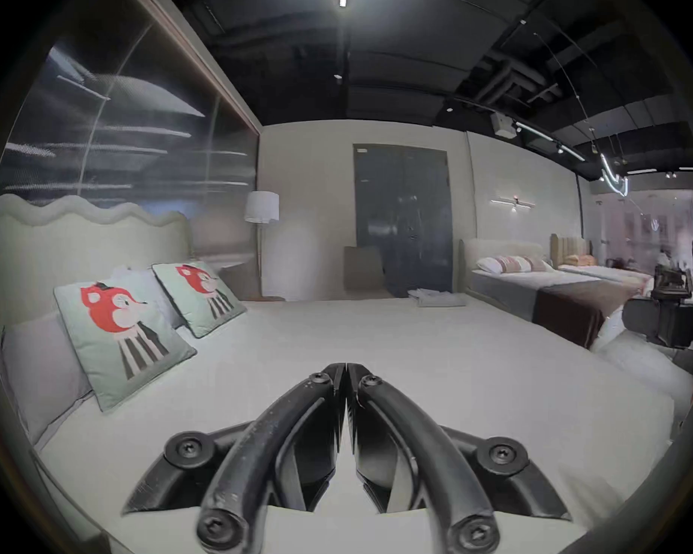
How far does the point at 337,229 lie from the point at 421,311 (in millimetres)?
2000

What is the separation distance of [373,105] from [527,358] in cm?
315.5

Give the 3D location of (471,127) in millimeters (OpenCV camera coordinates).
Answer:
(2130, -2575, 2645)

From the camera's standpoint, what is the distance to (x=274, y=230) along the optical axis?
2.748 metres

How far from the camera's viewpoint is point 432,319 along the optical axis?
933 millimetres

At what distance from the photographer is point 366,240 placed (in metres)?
2.858

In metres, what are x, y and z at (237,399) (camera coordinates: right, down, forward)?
(-0.264, 0.295, 0.420)

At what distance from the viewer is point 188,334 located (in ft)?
2.486

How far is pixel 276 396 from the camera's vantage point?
44.6 cm

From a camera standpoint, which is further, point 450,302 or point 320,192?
point 320,192

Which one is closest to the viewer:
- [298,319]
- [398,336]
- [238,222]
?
[398,336]

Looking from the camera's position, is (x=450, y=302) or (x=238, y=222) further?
(x=238, y=222)

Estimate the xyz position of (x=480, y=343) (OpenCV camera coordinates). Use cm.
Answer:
(47.8, 24.0, 64.2)

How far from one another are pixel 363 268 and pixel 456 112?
3255mm

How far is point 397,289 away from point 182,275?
8.638 feet

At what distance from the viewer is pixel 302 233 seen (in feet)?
9.133

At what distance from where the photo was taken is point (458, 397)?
40.0 centimetres

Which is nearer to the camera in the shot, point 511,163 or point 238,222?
point 238,222

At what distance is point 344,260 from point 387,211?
1.232 m

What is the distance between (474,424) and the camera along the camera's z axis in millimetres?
309

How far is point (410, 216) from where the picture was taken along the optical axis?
2.841 metres

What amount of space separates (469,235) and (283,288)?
2862 mm

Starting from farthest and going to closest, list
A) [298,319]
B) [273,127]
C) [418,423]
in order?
[273,127] → [298,319] → [418,423]
